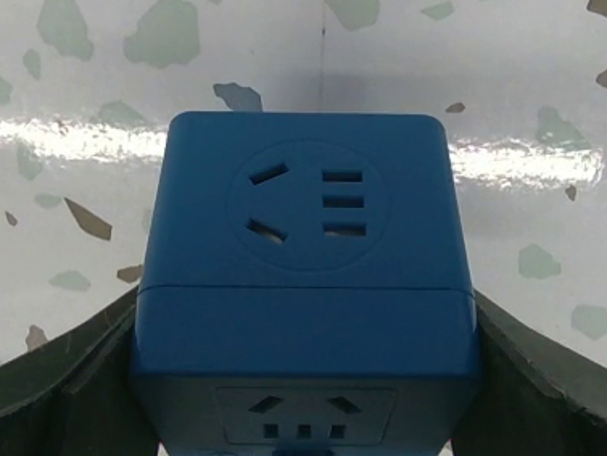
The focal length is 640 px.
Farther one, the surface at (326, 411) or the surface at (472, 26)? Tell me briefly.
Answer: The surface at (472, 26) lies farther out.
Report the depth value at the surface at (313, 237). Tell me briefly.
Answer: Roughly 11.8 cm from the viewpoint.
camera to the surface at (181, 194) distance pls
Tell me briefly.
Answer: Depth: 12.3 cm.
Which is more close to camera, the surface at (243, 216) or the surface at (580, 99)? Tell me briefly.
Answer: The surface at (243, 216) sits closer.
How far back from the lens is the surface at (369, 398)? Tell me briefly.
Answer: That's 11.2 cm.
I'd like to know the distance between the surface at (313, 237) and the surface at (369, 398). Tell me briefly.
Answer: That's roughly 3.0 cm.
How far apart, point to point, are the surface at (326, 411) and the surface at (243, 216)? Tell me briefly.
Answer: Looks like 3.9 cm.
